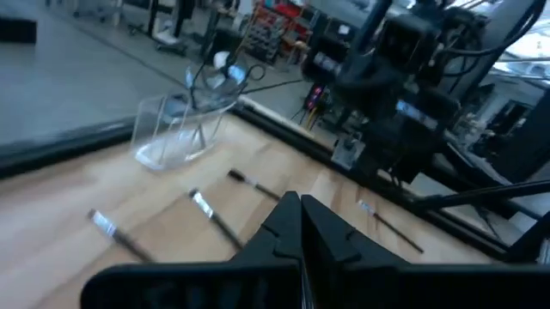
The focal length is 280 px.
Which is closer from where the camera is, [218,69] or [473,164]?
[473,164]

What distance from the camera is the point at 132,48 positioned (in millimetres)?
3476

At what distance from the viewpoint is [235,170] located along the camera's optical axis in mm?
466

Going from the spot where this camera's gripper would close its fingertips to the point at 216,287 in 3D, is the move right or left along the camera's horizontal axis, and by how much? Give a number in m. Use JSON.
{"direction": "left", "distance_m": 0.018}

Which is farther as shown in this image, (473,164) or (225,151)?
(473,164)

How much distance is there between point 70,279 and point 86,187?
117 millimetres

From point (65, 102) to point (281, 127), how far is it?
1963 mm

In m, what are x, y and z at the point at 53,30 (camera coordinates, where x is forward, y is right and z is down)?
(2.967, -2.411, -1.363)

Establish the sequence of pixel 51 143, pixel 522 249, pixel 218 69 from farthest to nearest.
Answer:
pixel 218 69 > pixel 522 249 > pixel 51 143

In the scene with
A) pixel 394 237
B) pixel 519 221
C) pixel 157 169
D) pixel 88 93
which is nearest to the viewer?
pixel 157 169

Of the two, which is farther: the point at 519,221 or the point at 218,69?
the point at 218,69

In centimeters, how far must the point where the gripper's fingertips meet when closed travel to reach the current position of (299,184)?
40.7

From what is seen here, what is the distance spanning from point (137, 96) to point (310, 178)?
2380 millimetres

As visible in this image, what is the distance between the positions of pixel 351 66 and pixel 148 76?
3082 millimetres

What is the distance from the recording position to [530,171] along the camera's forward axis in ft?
10.523

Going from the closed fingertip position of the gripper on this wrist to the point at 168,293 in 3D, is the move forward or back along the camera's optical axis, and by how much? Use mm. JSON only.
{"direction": "back", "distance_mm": 73}

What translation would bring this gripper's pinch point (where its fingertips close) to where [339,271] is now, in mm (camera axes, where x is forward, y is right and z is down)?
(-49, 3, 6)

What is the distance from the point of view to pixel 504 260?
584 mm

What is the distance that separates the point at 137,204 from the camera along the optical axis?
0.319 meters

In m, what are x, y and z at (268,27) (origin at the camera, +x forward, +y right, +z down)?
(4.776, -0.153, -2.238)

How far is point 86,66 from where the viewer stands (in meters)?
2.547

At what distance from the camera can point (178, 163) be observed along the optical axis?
1.378ft

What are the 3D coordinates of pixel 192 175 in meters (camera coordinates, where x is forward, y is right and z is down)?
(0.410, -0.124, 0.028)

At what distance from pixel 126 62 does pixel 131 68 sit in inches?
6.06

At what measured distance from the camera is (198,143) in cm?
46.9

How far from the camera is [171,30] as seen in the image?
3.816 meters

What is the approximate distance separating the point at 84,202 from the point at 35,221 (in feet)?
0.147
